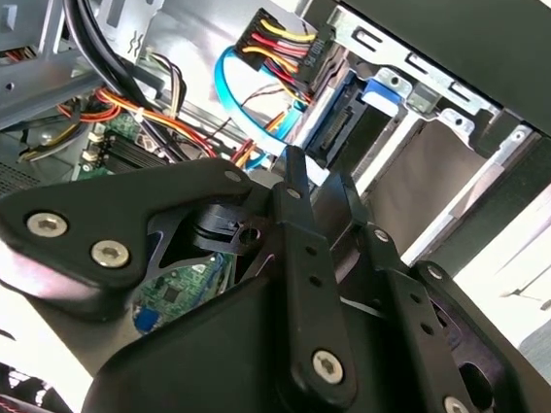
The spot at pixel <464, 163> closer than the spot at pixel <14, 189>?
yes

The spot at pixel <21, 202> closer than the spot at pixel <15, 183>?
yes

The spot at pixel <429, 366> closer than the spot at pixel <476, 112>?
yes

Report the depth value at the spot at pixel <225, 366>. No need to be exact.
66 millimeters

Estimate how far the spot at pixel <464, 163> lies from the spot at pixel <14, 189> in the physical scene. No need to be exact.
337 millimeters

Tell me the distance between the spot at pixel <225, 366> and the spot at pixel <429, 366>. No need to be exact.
40 millimeters

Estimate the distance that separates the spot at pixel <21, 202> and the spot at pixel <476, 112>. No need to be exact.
163 millimeters

